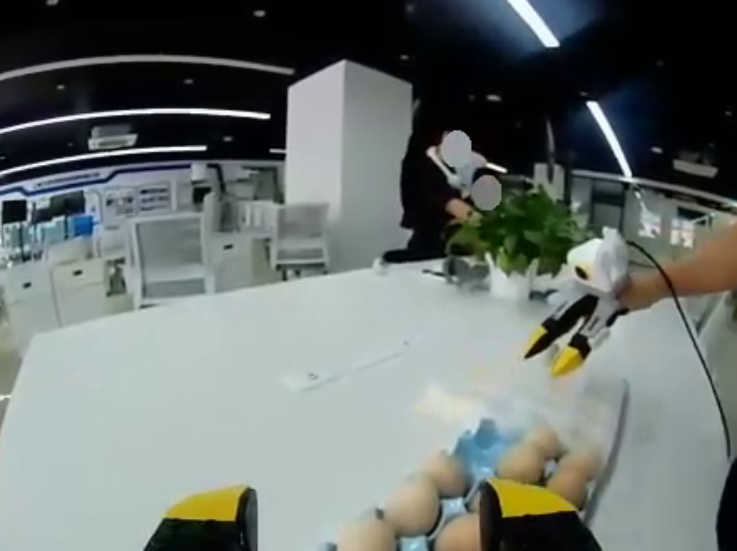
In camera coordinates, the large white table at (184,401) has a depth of 41.1 cm.
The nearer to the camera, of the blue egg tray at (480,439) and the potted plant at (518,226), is the blue egg tray.
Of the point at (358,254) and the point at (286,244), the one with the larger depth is the point at (358,254).
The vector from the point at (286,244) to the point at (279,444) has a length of 265.8 cm.
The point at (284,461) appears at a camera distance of 31.7 cm.
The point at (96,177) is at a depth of 498.7 cm.
